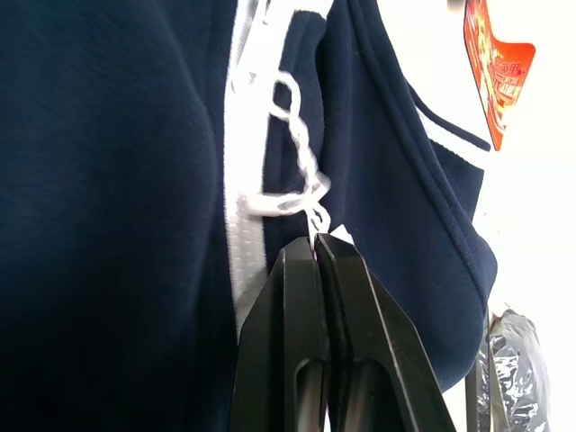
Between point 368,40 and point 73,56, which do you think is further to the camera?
point 368,40

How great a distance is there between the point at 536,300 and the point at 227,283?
0.65 metres

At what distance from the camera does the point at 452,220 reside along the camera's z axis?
0.12 meters

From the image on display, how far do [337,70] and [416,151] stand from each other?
3.8 cm

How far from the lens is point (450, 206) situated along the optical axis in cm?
12.1

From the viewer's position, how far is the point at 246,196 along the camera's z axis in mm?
91

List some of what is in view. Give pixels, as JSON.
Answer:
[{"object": "thin white pull cord", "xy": [307, 161]}]

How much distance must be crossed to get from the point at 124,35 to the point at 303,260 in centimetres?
5.8

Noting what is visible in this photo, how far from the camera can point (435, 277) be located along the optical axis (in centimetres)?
12.1

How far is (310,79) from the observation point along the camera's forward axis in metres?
0.10

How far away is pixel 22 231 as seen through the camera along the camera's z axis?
0.06 m

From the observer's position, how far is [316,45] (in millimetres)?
108

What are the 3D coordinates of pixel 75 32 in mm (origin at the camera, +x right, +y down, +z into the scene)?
(-38, -33, 64)

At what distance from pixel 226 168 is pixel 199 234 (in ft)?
0.06

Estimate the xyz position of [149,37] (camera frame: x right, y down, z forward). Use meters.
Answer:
(-0.026, -0.035, 0.069)

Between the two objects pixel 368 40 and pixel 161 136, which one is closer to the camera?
pixel 161 136

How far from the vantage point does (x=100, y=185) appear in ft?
0.22

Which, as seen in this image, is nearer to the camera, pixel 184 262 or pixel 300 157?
pixel 184 262
